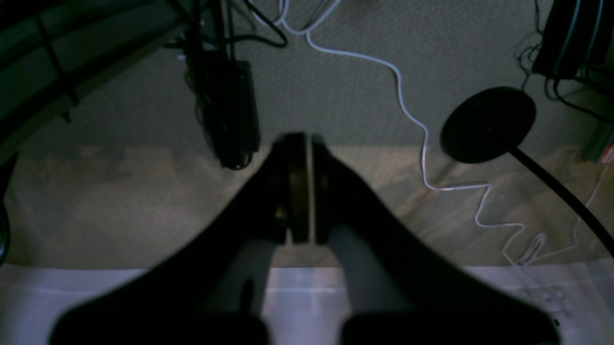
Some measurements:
Input: Report the point-to-point distance between point x=574, y=285 and point x=444, y=37. Give it in centimetres. Answer in JSON.
Output: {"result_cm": 127}
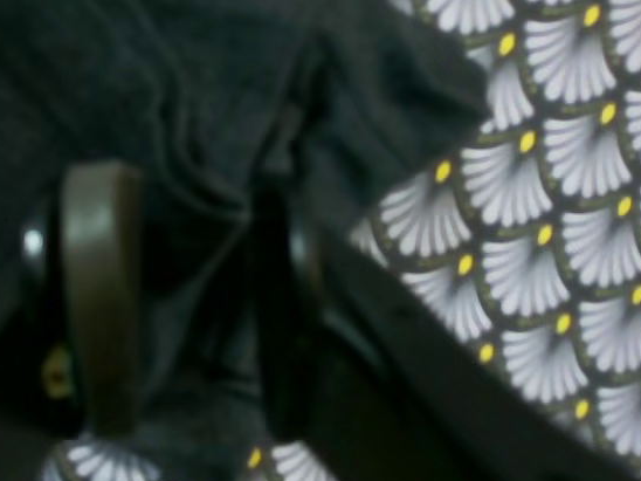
Input: Report the point-to-point distance between point x=636, y=103 and point x=377, y=59. Give it in centimetres. Answer in JSON.
Output: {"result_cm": 10}
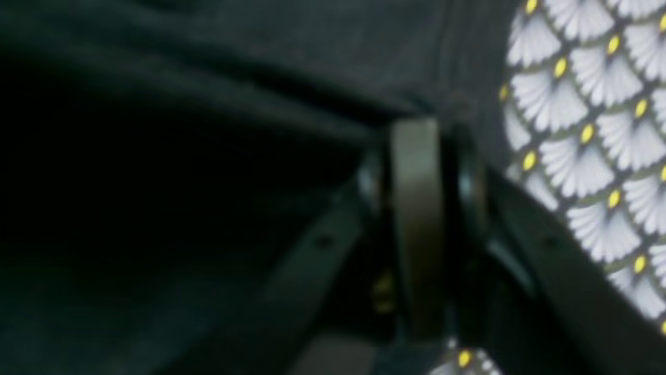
Input: Report the point-to-point distance between point x=597, y=201 and point x=130, y=95. Give it in centimetres. Answer in JSON.
Output: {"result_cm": 17}
